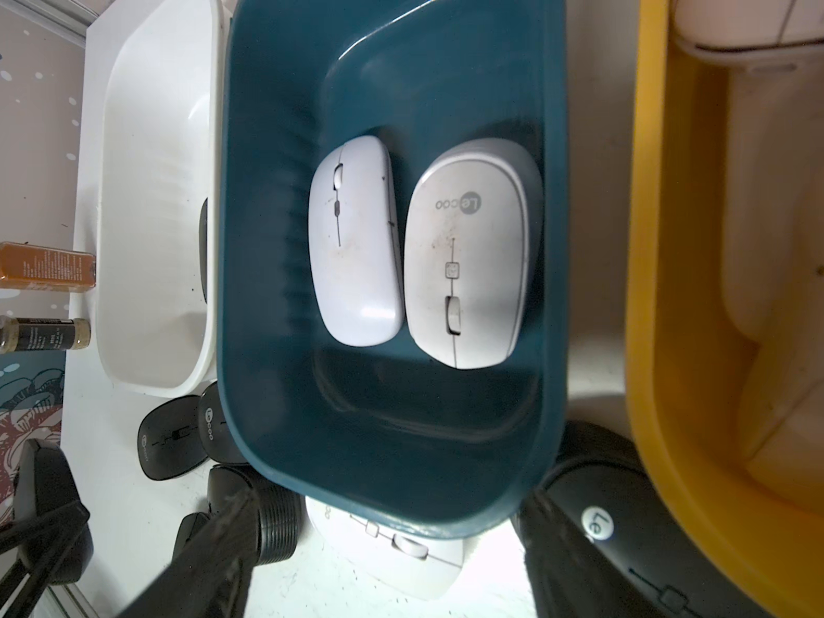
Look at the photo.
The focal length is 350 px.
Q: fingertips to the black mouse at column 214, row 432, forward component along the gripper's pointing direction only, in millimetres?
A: 118
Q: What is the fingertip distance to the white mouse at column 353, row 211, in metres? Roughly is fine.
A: 0.14
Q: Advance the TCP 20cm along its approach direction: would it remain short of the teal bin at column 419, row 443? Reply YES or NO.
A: NO
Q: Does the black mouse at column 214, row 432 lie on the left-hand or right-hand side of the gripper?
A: left
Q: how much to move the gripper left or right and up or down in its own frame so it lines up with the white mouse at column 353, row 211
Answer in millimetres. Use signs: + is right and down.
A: (-21, -48)
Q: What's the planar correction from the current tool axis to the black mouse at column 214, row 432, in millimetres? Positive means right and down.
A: (-123, 93)
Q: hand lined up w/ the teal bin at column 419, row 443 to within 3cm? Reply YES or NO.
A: NO
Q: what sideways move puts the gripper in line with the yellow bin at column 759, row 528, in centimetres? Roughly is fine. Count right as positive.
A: 9
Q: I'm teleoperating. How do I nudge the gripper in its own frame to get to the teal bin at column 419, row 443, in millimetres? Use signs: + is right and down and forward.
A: (13, 45, 64)
